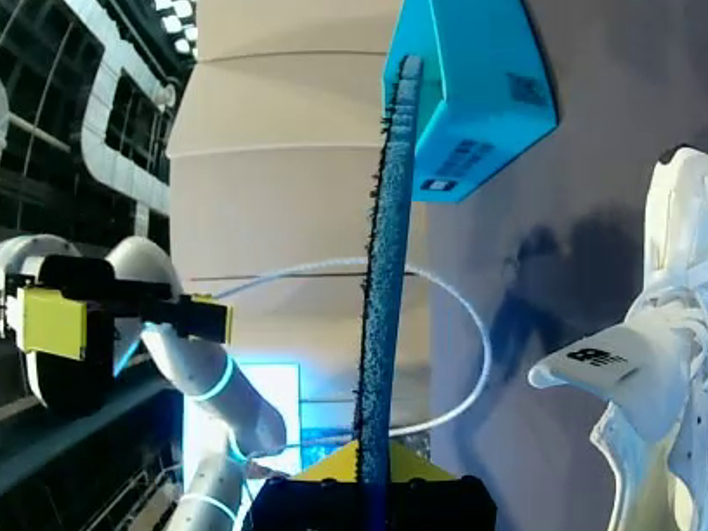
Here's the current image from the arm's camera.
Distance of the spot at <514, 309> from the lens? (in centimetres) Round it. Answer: 48
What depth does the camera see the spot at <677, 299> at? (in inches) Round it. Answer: 5
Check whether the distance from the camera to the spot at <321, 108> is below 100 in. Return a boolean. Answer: true
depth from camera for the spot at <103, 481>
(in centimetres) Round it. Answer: 415
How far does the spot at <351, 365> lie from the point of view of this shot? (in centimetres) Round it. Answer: 196
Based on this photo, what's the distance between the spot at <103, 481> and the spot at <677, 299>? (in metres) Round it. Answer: 6.81
